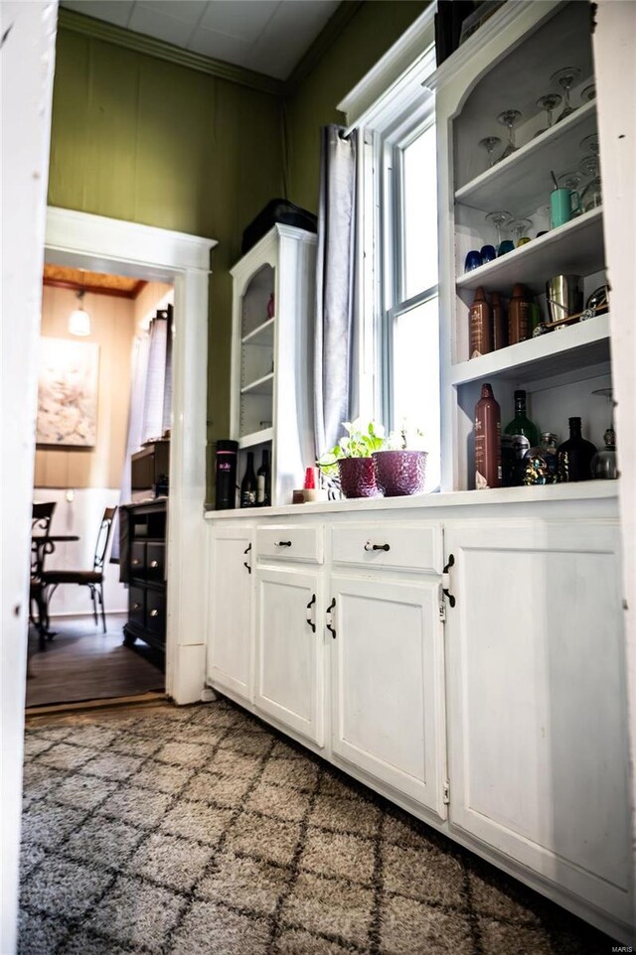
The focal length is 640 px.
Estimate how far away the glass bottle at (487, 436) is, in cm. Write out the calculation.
Edge pixels: (487, 383), (487, 488)
Real size ≈ 27.4 cm
Apparent size = 488 - 383 = 105 px
Depth = focal length · real size / apparent size = 640 · 27.4 / 105 = 167.0 cm
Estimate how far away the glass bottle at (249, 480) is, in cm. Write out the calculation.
Edge pixels: (249, 452), (249, 508)
Real size ≈ 27.4 cm
Apparent size = 508 - 452 = 56 px
Depth = focal length · real size / apparent size = 640 · 27.4 / 56 = 313.1 cm
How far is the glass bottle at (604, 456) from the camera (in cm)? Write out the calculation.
Edge pixels: (607, 428), (610, 479)
Real size ≈ 11.4 cm
Apparent size = √((610 - 607)² + (479 - 428)²) = 51 px
Depth = focal length · real size / apparent size = 640 · 11.4 / 51 = 143.1 cm
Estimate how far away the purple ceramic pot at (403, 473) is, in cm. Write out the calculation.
Edge pixels: (374, 473), (426, 473)
Real size ≈ 16.0 cm
Apparent size = 426 - 374 = 52 px
Depth = focal length · real size / apparent size = 640 · 16.0 / 52 = 196.9 cm
